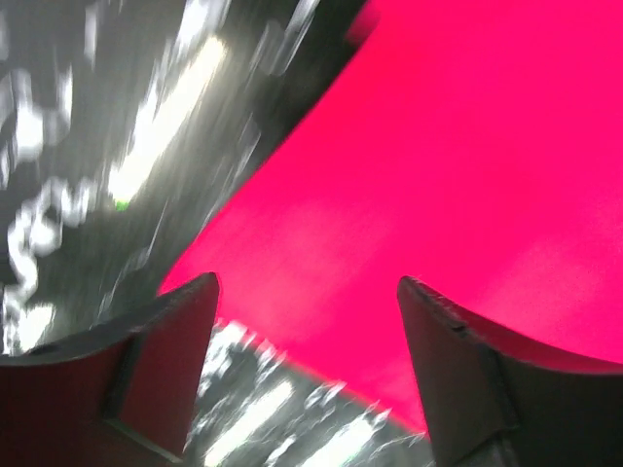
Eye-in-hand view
At what distance from the camera does point 292,99 appear?
A) 7.8 in
B) 23.9 in
C) 13.6 in
D) 4.4 in
Answer:
A
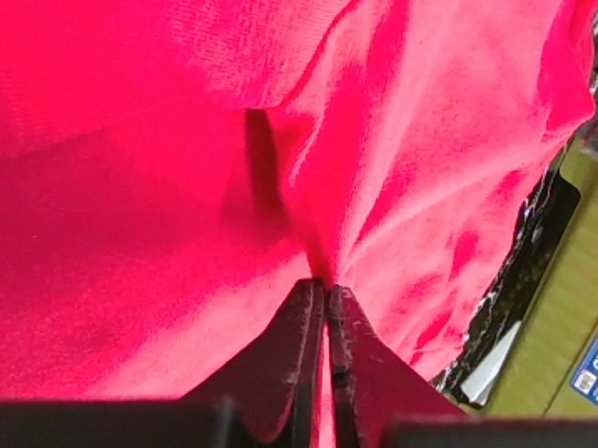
At what distance from the camera does point 373,263 appear?
A) 4.1 in
B) 7.9 in
Answer:
B
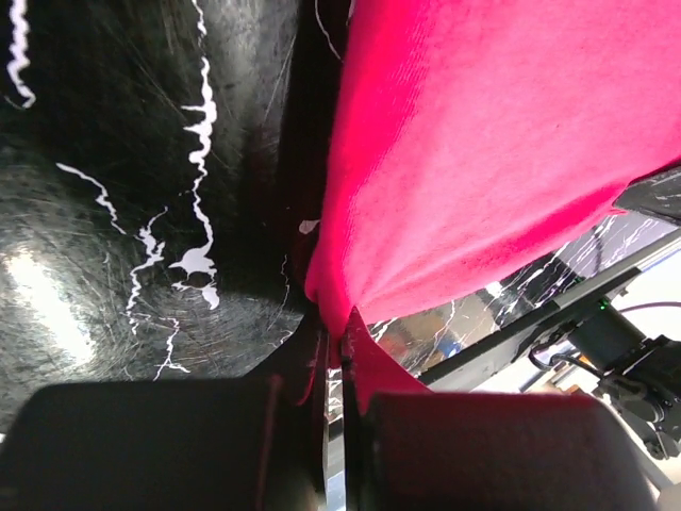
At what distance from the camera does point 208,209 appear?
A) 2.0 in
B) 3.6 in
Answer:
B
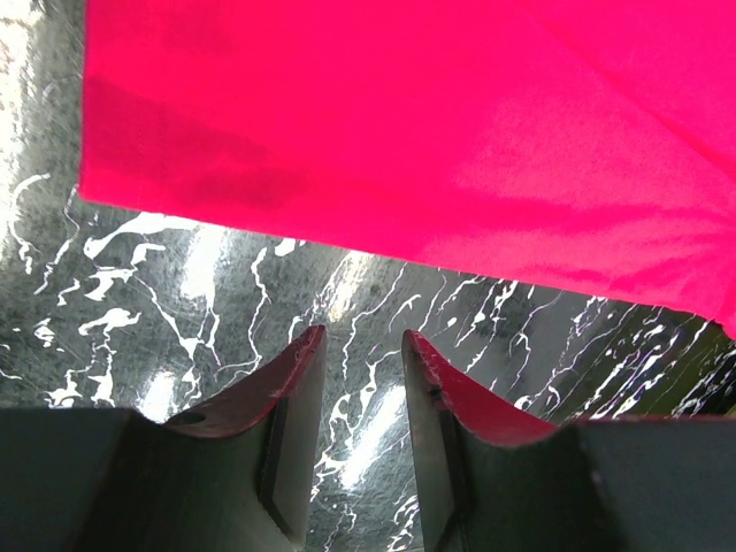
At what distance from the camera does point 706,60 appear?
A) 9.2 in
B) 15.6 in
Answer:
A
